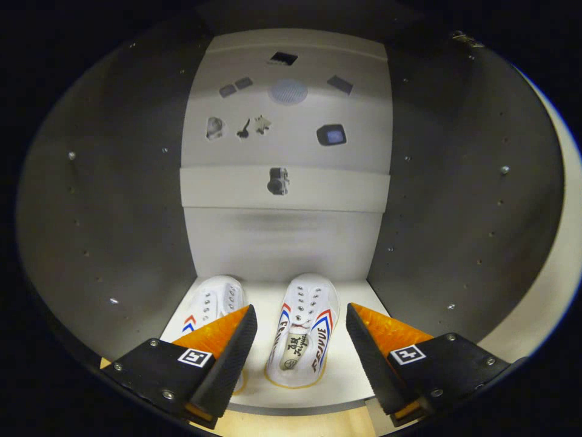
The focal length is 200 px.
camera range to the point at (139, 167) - 0.18 metres
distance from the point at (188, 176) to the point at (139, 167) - 0.11 metres
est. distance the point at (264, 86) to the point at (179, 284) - 0.39 metres
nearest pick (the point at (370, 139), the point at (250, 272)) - The point at (370, 139)
